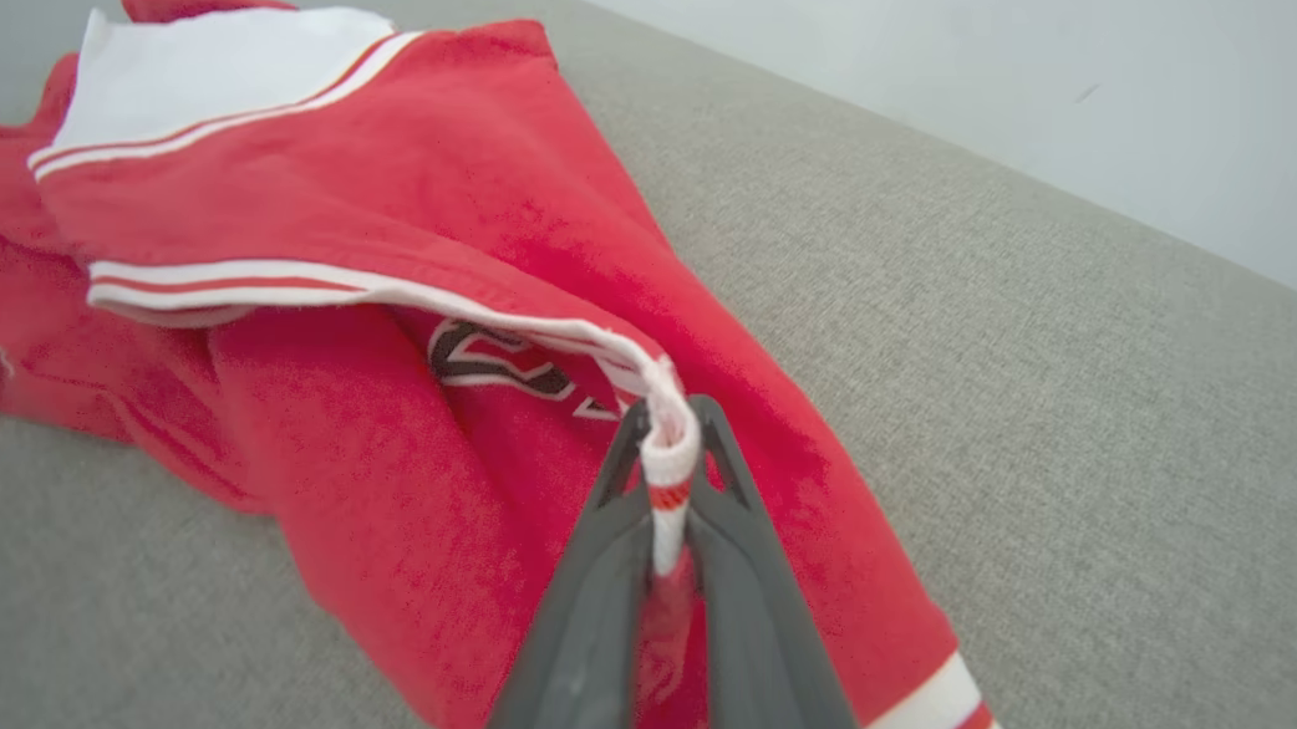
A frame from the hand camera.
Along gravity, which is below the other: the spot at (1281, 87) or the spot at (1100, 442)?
spot at (1100, 442)
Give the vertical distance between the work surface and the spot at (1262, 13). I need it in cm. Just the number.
6.8
